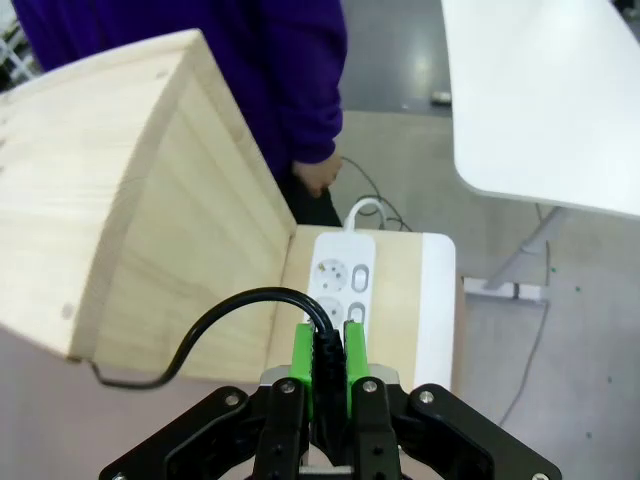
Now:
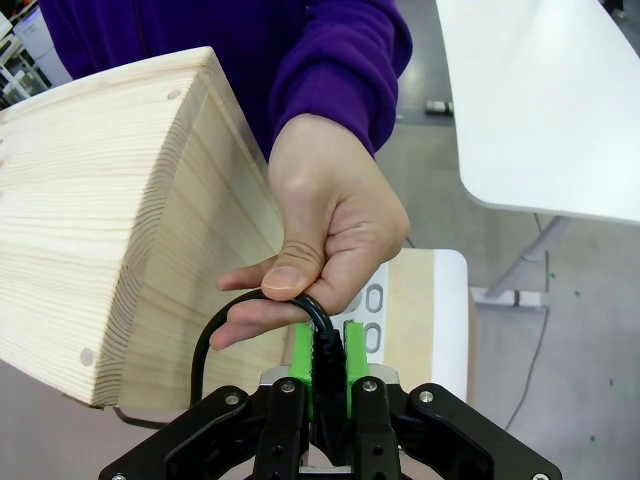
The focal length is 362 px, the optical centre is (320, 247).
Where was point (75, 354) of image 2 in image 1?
[56, 309]
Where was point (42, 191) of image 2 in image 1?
[39, 164]
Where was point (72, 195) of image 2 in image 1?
[65, 166]
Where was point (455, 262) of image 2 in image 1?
[443, 247]
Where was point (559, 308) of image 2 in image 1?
[559, 303]
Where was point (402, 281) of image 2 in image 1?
[391, 263]
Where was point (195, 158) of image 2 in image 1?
[179, 133]
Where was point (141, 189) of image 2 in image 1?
[125, 159]
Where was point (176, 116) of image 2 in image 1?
[162, 93]
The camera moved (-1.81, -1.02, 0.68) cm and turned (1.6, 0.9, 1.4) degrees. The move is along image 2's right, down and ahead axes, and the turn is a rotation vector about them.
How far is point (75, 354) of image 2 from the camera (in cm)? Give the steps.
In image 1: (56, 309)
Lens distortion: too large to triangulate
Estimated depth ≈ 12.6 cm
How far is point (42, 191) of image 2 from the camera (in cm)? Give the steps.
In image 1: (39, 164)
Lens distortion: too large to triangulate
Estimated depth ≈ 16.7 cm
